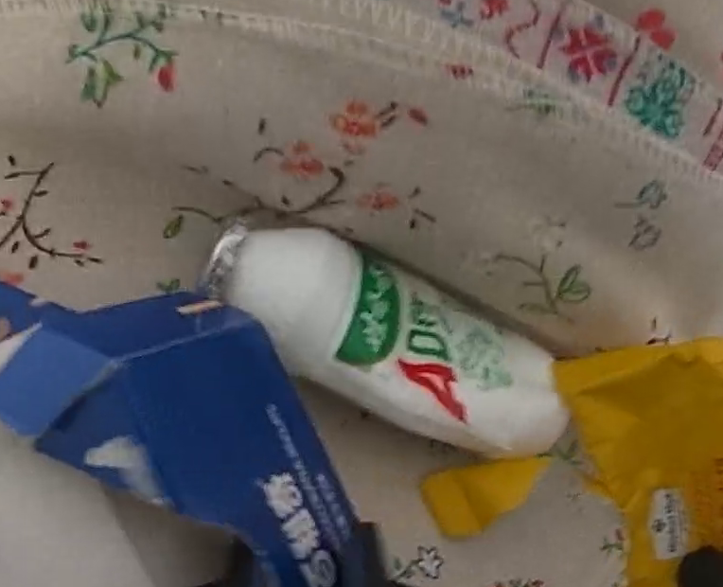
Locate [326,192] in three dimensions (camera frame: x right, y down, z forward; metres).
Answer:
(-0.008, -0.025, 0.142)

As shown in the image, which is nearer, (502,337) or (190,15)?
(190,15)

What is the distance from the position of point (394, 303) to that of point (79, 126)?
0.315 feet

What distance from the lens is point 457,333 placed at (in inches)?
6.54

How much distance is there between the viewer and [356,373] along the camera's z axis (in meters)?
0.14

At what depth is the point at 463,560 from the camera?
0.16 m

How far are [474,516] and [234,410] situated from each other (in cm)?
9.0

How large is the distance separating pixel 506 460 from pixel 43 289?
5.47 inches

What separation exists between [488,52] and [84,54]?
0.310 ft

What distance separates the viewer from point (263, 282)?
0.14 meters

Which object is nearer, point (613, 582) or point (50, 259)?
point (50, 259)

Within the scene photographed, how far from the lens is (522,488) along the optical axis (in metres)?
0.16

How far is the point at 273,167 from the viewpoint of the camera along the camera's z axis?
13.8 centimetres

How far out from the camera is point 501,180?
13.9 cm

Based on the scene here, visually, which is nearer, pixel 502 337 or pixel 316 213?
pixel 316 213

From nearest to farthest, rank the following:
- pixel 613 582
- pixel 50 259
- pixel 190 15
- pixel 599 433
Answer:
pixel 190 15
pixel 50 259
pixel 599 433
pixel 613 582

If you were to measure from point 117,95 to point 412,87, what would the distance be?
0.226 ft

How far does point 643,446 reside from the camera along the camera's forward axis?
16.2 cm

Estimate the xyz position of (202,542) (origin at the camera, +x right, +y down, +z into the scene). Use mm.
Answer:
(-29, 44, 95)

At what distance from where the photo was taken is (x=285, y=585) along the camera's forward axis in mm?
97

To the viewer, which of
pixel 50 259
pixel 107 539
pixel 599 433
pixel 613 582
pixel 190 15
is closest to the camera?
pixel 107 539

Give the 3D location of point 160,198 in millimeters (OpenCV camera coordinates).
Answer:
(-56, -29, 158)

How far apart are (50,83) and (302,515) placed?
120 mm
